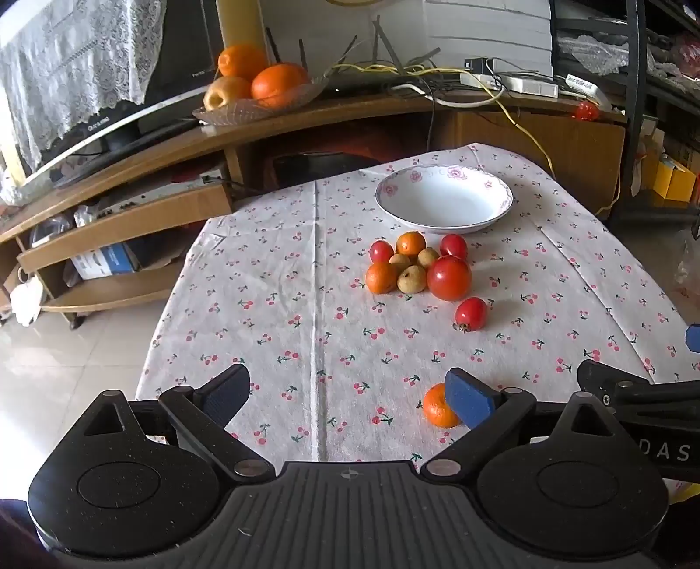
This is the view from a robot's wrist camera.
Find the depth of pixel x=533, y=199. In millimeters, please. A rough figure will do.
420 mm
camera to pixel x=259, y=374 distance pls
In millimeters, please. A rough figure will do.
274 mm
Find out if pixel x=509, y=100 is farther than 240 mm from the camera
Return a boolean.
true
Quick one: depth of pixel x=99, y=227 (millimeters)? A rough figure will do.
515 mm
Please tell me whether pixel x=325, y=520 or pixel x=537, y=306 is farther from the camera.
pixel x=537, y=306
